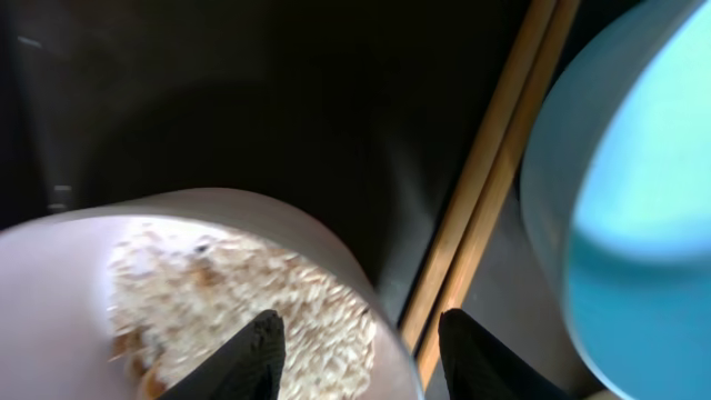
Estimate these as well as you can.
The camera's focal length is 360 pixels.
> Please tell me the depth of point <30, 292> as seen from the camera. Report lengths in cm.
10 cm
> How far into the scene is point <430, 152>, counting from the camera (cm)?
11 cm
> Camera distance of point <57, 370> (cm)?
11 cm
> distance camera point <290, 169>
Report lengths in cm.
11 cm
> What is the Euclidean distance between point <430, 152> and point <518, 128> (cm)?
3 cm
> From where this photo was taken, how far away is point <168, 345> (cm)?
13 cm
